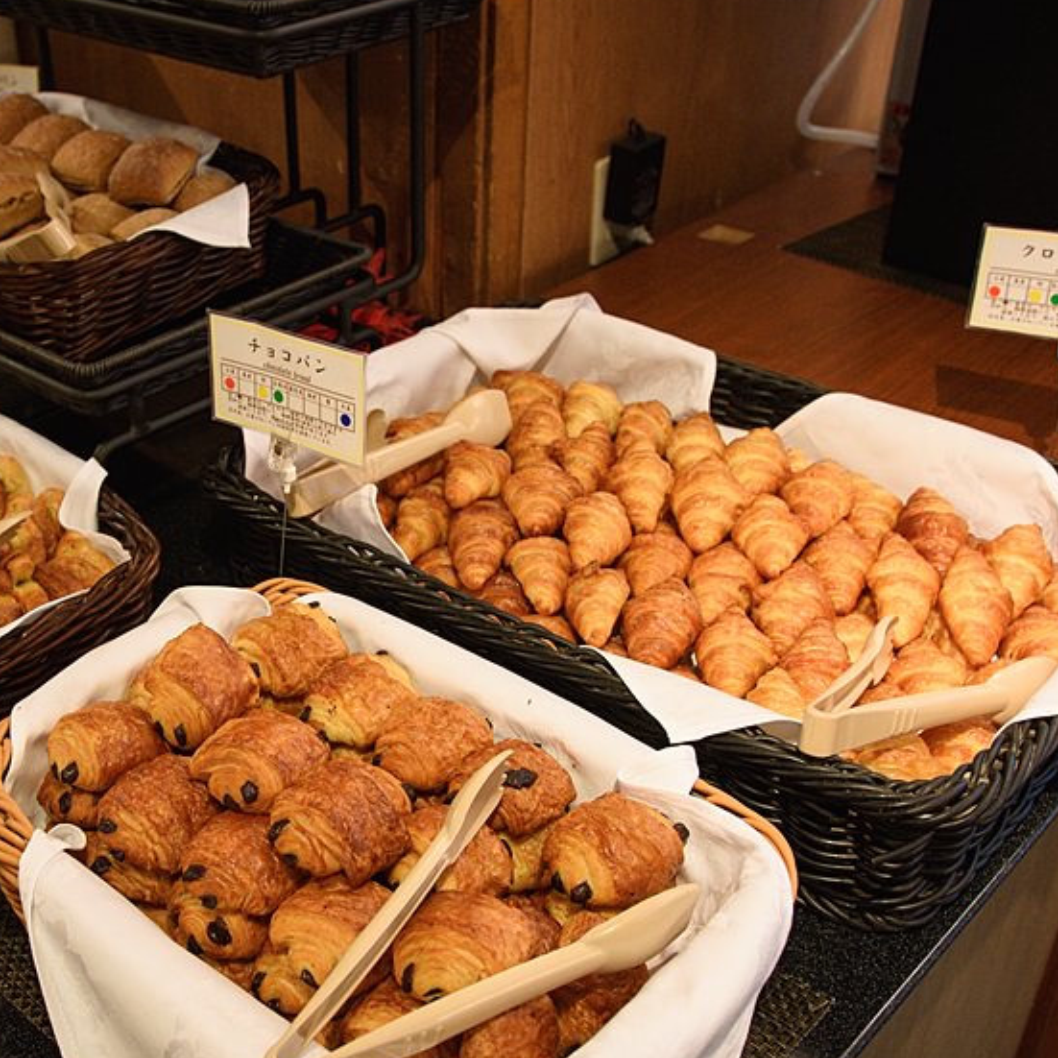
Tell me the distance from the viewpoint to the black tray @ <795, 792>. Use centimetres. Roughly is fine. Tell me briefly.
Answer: Somewhere near 107 centimeters.
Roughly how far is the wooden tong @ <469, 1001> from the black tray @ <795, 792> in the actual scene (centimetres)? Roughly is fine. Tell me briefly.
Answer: 28 centimeters
